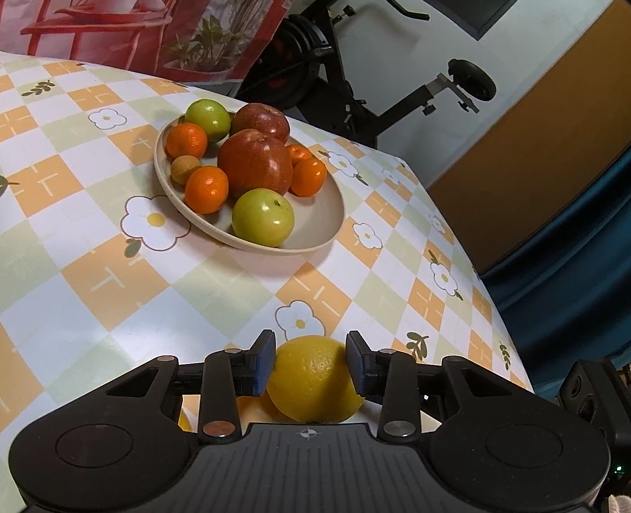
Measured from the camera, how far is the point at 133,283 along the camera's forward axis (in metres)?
0.17

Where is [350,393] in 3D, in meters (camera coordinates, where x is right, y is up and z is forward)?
(0.018, -0.070, 0.146)

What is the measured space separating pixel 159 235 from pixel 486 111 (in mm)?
1418

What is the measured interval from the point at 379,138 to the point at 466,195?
28.79 inches

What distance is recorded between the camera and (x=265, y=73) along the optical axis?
1187 millimetres

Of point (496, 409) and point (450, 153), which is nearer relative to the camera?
point (496, 409)

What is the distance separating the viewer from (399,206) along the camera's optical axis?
46.1 cm

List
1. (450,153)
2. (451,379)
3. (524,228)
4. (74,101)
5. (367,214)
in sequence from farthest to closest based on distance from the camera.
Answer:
(450,153) → (524,228) → (367,214) → (74,101) → (451,379)

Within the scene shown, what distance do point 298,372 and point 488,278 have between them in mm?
923

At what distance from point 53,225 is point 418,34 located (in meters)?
1.50

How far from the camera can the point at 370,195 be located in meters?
0.42

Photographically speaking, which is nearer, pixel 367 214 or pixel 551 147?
pixel 367 214

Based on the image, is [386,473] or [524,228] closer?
[386,473]

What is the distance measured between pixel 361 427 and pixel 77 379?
154 mm

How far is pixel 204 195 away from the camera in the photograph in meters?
0.22

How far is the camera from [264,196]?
22.1cm

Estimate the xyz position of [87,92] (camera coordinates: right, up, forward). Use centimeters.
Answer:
(-25.9, 19.1, 24.0)

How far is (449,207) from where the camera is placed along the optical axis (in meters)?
0.85

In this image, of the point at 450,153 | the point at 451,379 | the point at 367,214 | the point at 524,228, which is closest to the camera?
the point at 451,379

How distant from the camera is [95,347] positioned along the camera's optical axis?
13.6 cm

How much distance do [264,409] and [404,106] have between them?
1.15 metres

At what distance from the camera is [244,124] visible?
0.27 meters

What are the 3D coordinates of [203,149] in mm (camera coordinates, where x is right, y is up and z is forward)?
(-98, 95, 247)
